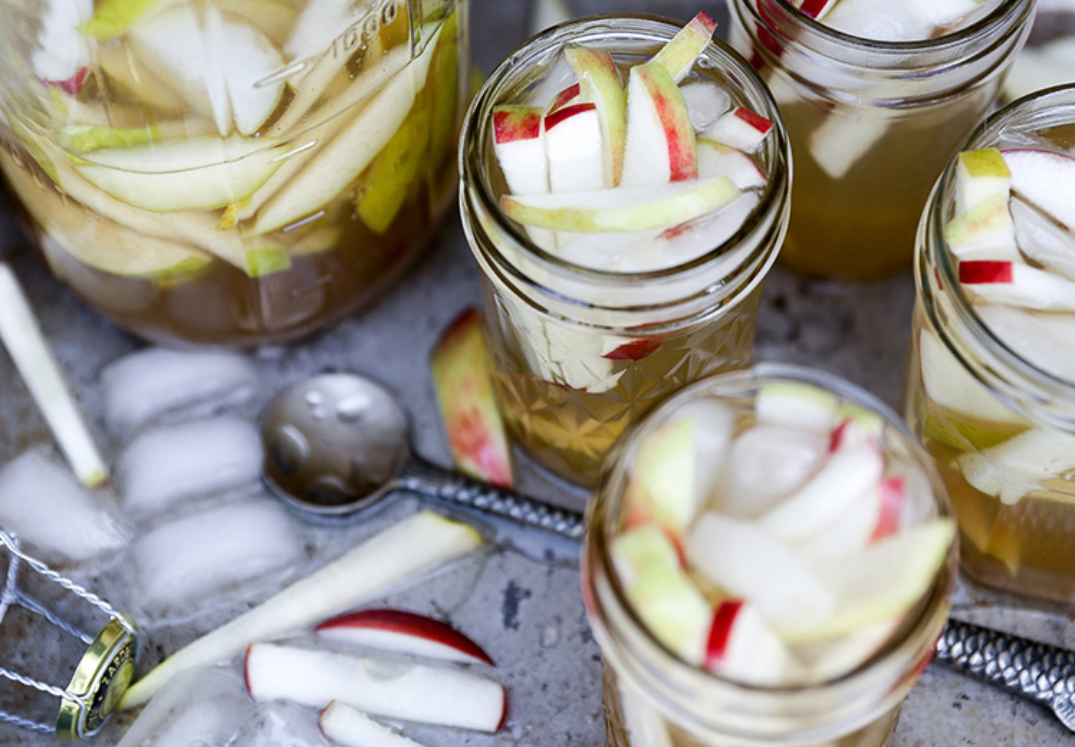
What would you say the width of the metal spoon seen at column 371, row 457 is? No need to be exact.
Roughly 32mm.
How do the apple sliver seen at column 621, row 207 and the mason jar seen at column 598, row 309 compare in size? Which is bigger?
The mason jar, at its longest.
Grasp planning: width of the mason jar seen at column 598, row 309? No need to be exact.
About 66mm, judging by the image.
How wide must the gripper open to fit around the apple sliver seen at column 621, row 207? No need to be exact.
Best guess: 9mm.
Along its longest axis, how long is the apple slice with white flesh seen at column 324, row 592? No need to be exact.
Somewhere around 97mm.
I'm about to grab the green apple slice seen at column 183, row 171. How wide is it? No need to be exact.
About 16mm across.
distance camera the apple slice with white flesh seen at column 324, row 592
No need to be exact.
I'd estimate 469mm.
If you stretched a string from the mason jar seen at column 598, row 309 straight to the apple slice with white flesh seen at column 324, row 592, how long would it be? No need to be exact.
It's about 112mm.
